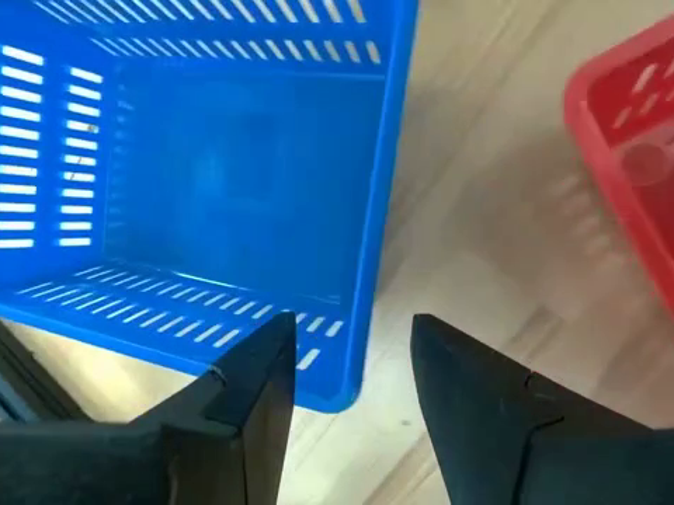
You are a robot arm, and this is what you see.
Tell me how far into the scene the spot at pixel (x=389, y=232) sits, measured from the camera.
17.4 centimetres
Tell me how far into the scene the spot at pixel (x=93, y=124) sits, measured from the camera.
19.7 centimetres
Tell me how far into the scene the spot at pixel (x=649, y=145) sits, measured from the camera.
14.7 centimetres
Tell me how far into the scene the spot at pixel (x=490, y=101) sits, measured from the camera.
16.0 centimetres
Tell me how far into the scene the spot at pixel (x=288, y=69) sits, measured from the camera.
17.7 centimetres
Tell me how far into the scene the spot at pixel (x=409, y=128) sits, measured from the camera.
16.9 centimetres
